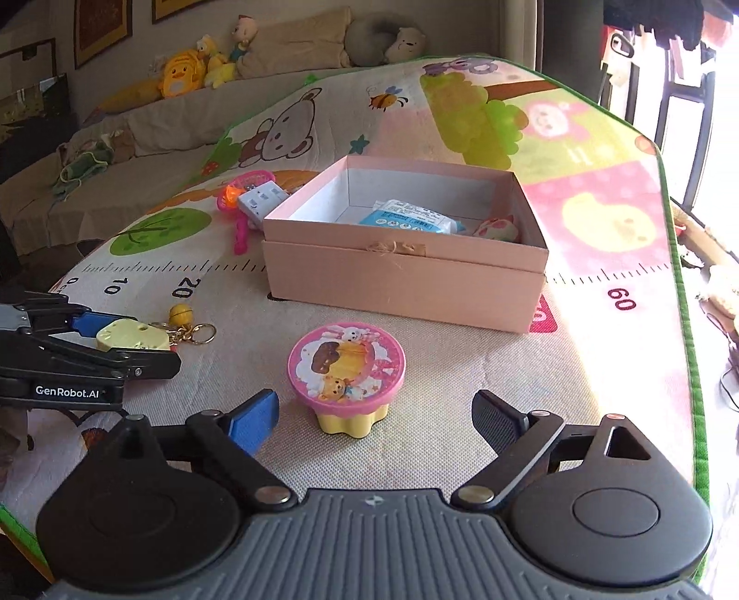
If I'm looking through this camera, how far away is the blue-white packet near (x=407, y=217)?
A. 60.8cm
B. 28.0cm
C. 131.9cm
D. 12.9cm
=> B
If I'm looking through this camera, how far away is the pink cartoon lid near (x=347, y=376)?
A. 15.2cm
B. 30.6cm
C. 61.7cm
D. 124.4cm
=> A
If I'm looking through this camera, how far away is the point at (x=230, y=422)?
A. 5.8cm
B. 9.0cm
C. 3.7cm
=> B
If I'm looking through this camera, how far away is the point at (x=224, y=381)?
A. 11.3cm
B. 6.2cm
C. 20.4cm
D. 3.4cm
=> C
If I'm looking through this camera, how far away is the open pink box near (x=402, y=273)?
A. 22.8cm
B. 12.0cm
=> A
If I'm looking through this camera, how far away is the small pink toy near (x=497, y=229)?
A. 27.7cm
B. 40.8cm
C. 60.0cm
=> A
